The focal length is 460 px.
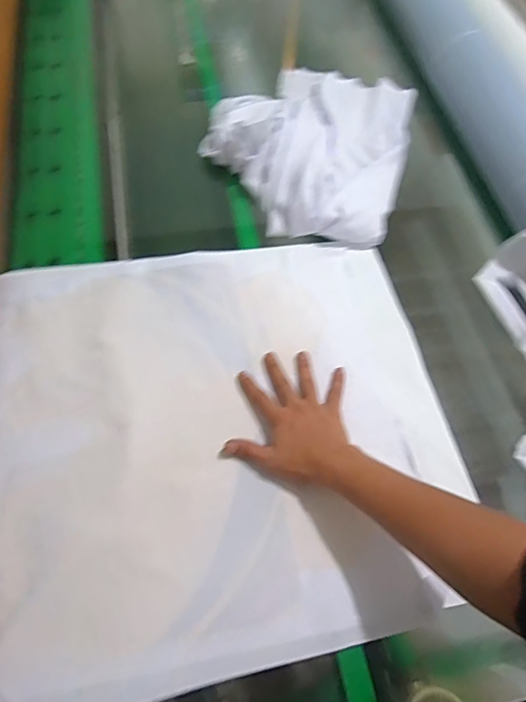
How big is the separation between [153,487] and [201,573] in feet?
0.363

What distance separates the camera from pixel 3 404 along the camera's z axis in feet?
1.864

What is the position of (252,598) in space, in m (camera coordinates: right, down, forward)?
(-0.011, 0.264, 0.494)

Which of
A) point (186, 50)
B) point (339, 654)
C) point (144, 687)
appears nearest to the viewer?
point (144, 687)

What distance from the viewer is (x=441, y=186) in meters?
1.115

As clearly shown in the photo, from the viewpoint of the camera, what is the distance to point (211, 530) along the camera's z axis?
52.7 cm

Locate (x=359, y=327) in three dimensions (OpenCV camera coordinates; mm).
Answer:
(138, -34, 663)

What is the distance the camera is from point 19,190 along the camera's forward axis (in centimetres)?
76.1

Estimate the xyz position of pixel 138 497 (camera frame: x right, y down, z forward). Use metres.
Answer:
(-0.146, 0.171, 0.540)

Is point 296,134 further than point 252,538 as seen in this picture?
Yes

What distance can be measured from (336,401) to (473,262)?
2.329ft

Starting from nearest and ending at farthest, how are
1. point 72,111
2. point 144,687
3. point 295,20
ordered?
1. point 144,687
2. point 72,111
3. point 295,20

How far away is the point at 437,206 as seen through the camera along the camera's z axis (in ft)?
3.773

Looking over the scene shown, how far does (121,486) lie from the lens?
1.783ft

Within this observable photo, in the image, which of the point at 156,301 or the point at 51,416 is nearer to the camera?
the point at 51,416

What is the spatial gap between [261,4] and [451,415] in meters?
1.949

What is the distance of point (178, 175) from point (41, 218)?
1543mm

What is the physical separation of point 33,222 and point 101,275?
0.158m

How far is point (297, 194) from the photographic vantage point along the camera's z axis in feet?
2.319

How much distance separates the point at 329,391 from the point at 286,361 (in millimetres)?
71

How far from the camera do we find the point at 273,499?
548 mm

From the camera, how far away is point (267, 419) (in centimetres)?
58.0

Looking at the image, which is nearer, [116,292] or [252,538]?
[252,538]
